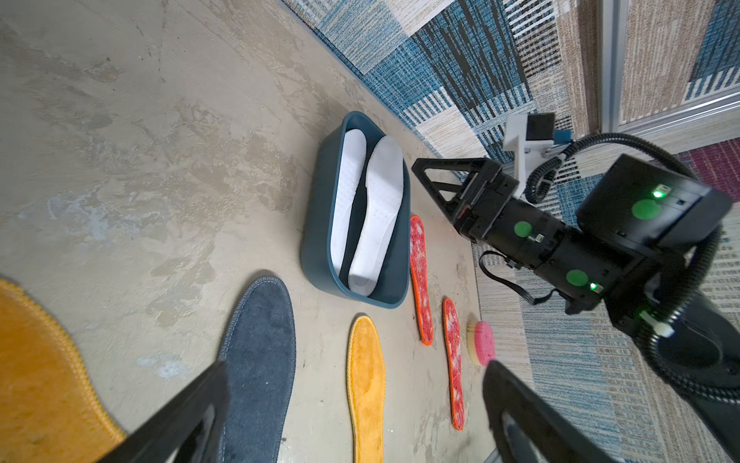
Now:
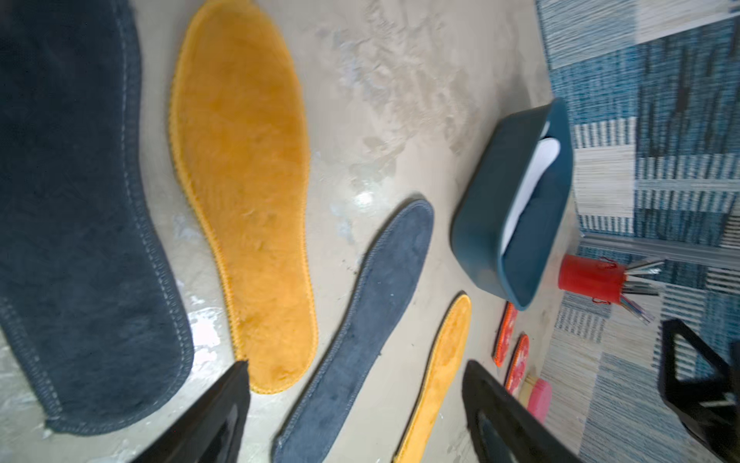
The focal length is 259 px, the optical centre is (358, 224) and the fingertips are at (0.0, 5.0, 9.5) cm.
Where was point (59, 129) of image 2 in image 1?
out of view
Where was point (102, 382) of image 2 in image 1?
out of view
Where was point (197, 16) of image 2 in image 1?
out of view
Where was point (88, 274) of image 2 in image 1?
out of view
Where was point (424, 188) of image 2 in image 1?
[260, 262]
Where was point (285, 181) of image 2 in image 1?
[42, 393]
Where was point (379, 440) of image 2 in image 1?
out of view
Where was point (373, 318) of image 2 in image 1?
[253, 420]
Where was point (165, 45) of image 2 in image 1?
out of view
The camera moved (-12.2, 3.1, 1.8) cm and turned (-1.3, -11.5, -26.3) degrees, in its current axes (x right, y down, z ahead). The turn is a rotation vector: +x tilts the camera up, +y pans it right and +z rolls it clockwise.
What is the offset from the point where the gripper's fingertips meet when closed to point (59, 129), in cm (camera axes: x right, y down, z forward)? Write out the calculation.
Match in image 1: out of view, so can't triangulate
Depth ~ 10.8 cm
Right of the camera ~ -12.5 cm
Down from the camera ~ -3.7 cm
Offset = (right, down, depth) - fingertips = (-12.5, -3.7, 10.8) - (0.0, 5.0, 9.5) = (-12.5, -8.7, 1.3) cm
Between the fingers? no
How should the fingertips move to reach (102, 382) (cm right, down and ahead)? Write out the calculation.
Match in image 1: out of view, so can't triangulate
Depth ~ 12.7 cm
Right of the camera ~ -12.6 cm
Down from the camera ~ 7.3 cm
Offset = (right, down, depth) - fingertips = (-12.6, 7.3, 12.7) - (0.0, 5.0, 9.5) = (-12.6, 2.3, 3.2) cm
Between the fingers? no
